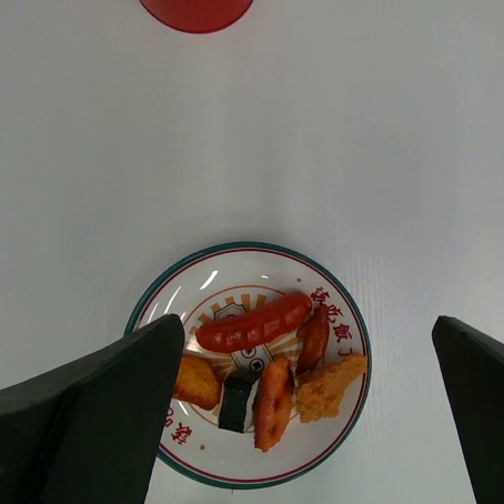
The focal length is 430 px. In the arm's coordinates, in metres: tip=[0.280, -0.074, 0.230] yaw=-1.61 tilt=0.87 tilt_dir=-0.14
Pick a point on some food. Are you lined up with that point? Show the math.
Food: pixel (232, 333)
Where the gripper would land, going straight down: (283, 292)
Offset right in the picture ≈ -0.040 m
Offset up in the picture ≈ -0.032 m
Picture right, in the arm's axes = (cos(yaw), sin(yaw)) = (cos(-1.61), sin(-1.61)) = (-0.039, -0.999)
Picture up, in the arm's axes = (-sin(yaw), cos(yaw)) = (0.999, -0.039)
Move = offset right × picture right + offset up × picture up = -0.040 × (-0.039, -0.999) + (-0.032) × (0.999, -0.039) = (-0.030, 0.041) m
Target = tip + move = (0.280, -0.074) + (-0.030, 0.041) = (0.250, -0.033) m
Distance to move = √((-0.030)² + 0.041²) = 0.051 m
Lined up (within 0.02 m)? 0.051 ≥ 0.02, so no
